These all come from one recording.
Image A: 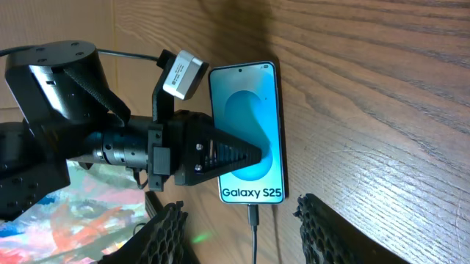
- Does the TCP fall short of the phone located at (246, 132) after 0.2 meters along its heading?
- no
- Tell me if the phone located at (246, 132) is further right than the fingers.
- yes
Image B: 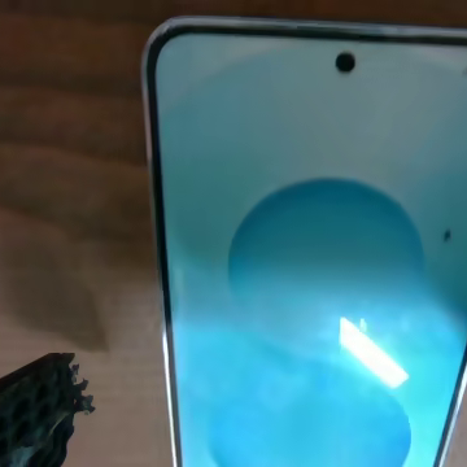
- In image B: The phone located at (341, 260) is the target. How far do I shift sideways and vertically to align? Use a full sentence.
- Centering the claw on the phone located at (341, 260) means moving it 0.014 meters to the right and 0.029 meters up.
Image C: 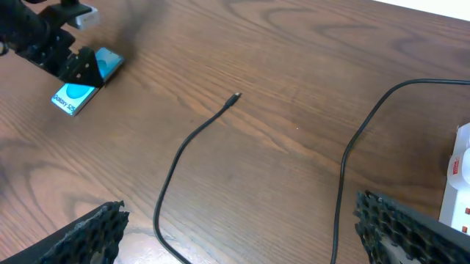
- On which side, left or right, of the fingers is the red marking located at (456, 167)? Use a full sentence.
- With the gripper as reference, the red marking located at (456, 167) sits to the right.
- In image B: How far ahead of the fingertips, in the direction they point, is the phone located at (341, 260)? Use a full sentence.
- The along-axis distance from the fingertips to the phone located at (341, 260) works out to 0.006 meters.
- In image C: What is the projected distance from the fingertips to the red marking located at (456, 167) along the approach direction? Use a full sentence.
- Looking down the gripper's axis, the fingertips are behind the red marking located at (456, 167) by 0.163 meters.
